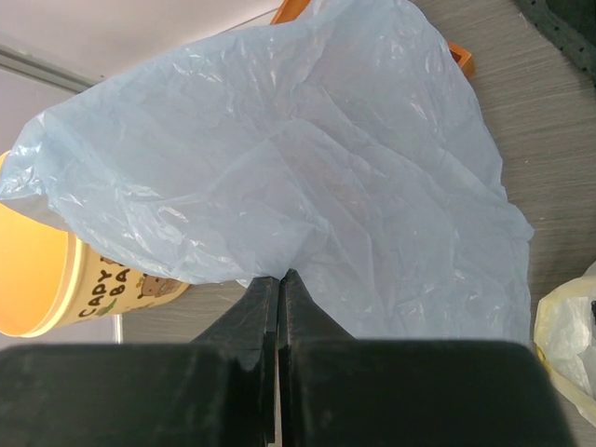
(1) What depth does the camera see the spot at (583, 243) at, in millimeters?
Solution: Maybe 419 mm.
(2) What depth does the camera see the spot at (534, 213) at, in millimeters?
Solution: Maybe 442 mm.
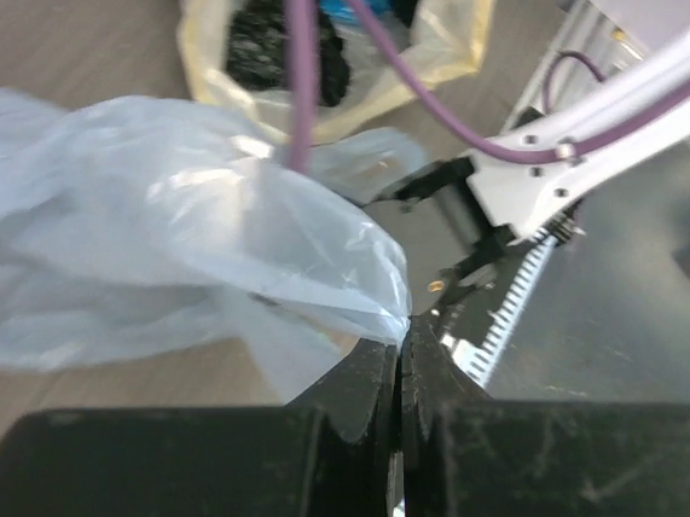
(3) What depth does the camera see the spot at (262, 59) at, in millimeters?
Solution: Maybe 527 mm.
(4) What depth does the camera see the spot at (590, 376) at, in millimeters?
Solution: Maybe 603 mm.
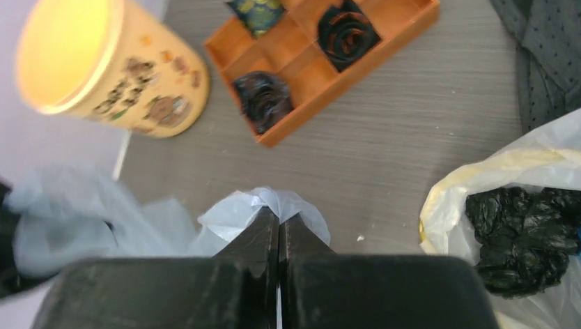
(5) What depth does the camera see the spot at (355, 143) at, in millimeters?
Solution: Maybe 499 mm.
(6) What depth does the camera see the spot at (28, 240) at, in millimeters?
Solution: Maybe 202 mm.
